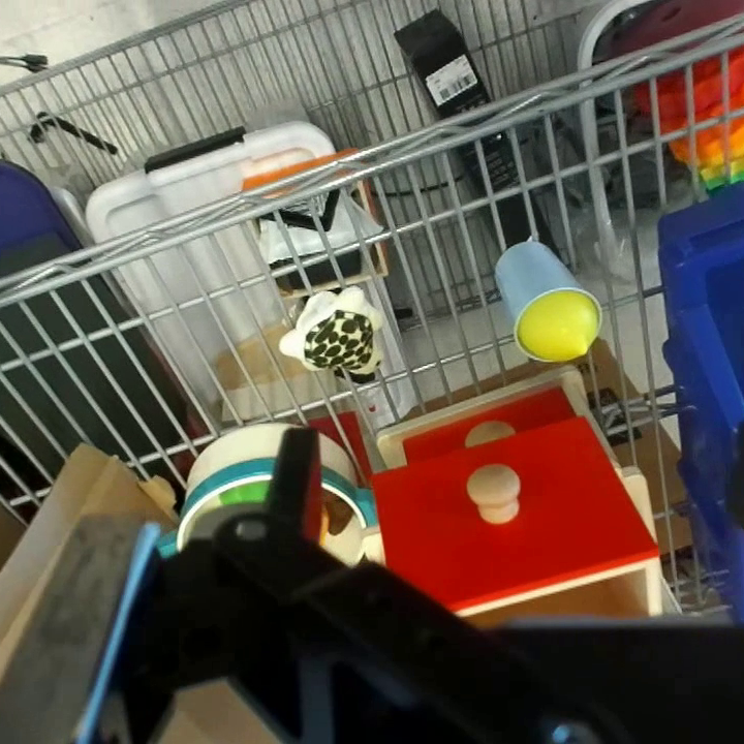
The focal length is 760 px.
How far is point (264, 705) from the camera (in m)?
0.109
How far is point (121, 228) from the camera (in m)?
0.852
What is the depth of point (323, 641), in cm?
9.1
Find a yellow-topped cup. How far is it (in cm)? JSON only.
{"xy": [552, 306], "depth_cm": 40.6}
